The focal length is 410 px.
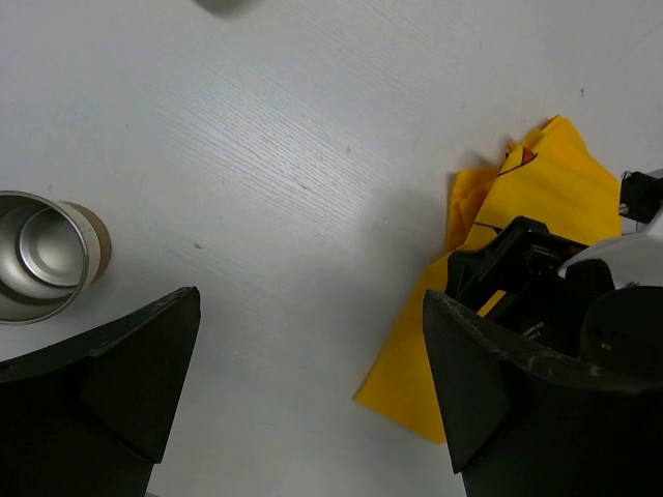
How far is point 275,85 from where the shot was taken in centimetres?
33.6

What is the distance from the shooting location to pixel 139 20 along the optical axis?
1.006ft

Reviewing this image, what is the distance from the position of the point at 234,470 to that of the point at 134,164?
0.914 feet

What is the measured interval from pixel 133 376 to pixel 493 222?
317mm

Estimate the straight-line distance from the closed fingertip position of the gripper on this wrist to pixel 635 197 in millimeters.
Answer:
185

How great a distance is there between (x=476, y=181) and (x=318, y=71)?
0.583ft

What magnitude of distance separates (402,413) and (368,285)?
0.438ft

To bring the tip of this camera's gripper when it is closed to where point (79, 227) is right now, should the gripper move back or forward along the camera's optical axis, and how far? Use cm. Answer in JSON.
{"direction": "forward", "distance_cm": 9.1}

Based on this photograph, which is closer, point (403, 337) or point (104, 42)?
point (104, 42)

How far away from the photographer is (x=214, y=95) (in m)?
0.326

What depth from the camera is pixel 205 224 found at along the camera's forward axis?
33.5 cm

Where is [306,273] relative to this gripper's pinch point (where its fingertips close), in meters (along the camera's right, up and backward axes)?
(-0.010, -0.002, -0.211)

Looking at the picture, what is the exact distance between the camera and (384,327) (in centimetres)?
38.5

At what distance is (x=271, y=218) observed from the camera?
347 millimetres

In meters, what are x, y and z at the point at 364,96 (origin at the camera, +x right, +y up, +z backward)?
(0.035, 0.136, -0.355)

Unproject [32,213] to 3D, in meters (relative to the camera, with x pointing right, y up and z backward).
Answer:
(-0.216, 0.029, -0.298)

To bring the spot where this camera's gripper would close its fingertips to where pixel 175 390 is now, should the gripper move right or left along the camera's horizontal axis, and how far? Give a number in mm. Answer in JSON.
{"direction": "left", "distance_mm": 42}

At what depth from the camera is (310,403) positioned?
375 mm

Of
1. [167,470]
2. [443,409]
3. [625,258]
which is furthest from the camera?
[167,470]

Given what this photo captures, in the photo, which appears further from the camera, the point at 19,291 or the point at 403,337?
the point at 403,337

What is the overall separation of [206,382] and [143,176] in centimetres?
17.9

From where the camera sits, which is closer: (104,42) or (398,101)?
(104,42)

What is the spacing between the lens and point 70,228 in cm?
31.0

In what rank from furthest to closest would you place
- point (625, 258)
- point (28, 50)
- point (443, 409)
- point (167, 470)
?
1. point (167, 470)
2. point (28, 50)
3. point (625, 258)
4. point (443, 409)

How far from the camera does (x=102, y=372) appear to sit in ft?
0.286

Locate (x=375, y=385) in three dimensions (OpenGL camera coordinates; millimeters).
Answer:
(49, -127, -386)

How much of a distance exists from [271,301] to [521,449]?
293 millimetres
